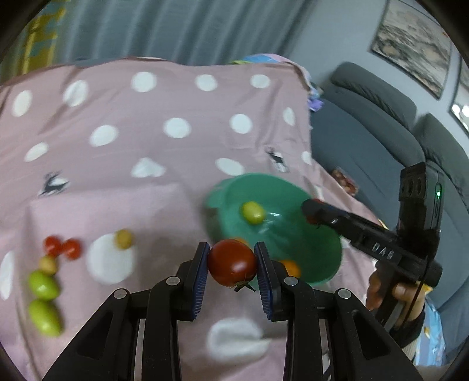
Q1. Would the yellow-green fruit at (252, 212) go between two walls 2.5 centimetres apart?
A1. no

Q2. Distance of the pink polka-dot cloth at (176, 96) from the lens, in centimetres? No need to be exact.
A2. 44 centimetres

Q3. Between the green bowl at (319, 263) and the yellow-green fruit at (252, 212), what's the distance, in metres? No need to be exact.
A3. 0.15 metres

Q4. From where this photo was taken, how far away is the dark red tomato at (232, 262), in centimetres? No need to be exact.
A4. 10 centimetres

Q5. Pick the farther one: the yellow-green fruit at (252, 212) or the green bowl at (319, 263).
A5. the yellow-green fruit

